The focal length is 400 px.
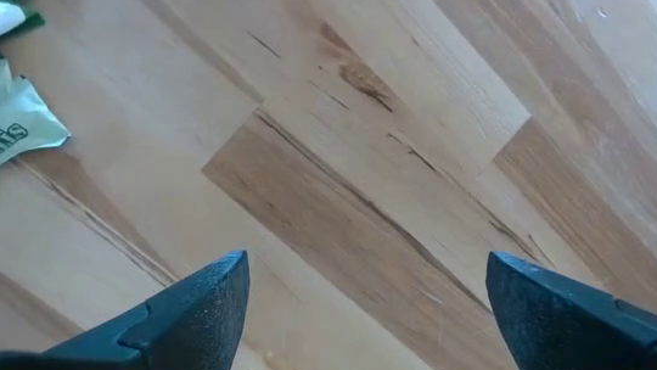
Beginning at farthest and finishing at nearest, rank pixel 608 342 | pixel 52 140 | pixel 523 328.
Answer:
pixel 52 140, pixel 523 328, pixel 608 342

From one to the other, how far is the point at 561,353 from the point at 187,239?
0.15m

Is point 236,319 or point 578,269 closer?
point 236,319

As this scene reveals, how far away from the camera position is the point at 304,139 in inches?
7.25

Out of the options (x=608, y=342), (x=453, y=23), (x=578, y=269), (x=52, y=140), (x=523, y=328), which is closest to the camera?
(x=608, y=342)

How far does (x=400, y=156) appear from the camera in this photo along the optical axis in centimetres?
19.2

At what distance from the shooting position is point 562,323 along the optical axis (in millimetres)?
75

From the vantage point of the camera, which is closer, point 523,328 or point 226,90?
point 523,328

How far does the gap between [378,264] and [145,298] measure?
11.0 centimetres

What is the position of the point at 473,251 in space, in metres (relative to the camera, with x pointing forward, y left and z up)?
(0.203, -0.075, -0.034)

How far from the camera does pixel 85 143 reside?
17.0 centimetres

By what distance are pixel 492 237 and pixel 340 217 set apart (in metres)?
0.08

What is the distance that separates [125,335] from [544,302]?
0.08 meters

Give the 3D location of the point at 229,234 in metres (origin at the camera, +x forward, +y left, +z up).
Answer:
(0.182, 0.046, -0.023)

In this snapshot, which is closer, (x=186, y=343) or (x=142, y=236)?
(x=186, y=343)

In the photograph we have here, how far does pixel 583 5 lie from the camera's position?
0.656 ft

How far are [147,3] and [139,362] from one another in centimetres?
15.9

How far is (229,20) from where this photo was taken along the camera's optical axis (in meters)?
0.17

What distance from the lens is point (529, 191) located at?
205 mm

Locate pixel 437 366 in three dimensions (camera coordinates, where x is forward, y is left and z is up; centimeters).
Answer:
(20.5, -5.8, -9.7)

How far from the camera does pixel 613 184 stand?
212 millimetres

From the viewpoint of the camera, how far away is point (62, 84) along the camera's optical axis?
166mm
